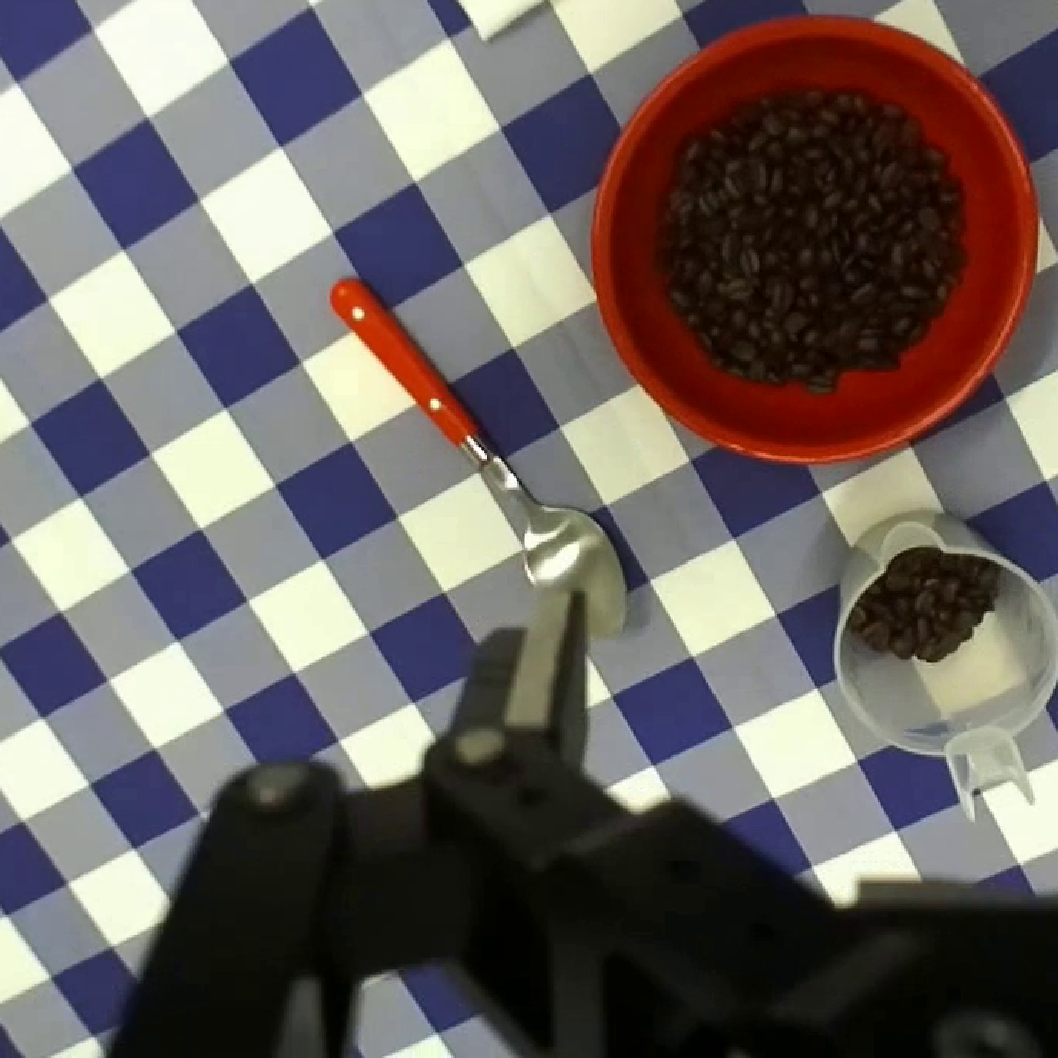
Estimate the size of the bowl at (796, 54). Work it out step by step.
Real size ≈ 16.1 cm
Edge pixels: (813, 17), (813, 461)
Size in the image = 461 - 17 = 444 px
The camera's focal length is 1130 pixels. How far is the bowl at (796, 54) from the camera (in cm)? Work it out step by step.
Distance = focal length × real size / size in the image = 1130 × 16.1 / 444 = 41.0 cm
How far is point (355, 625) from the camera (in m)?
0.536
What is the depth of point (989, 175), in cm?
42.0
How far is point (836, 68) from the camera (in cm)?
42.5
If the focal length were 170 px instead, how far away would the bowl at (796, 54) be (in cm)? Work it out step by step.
Distance = focal length × real size / size in the image = 170 × 16.1 / 444 = 6.2 cm
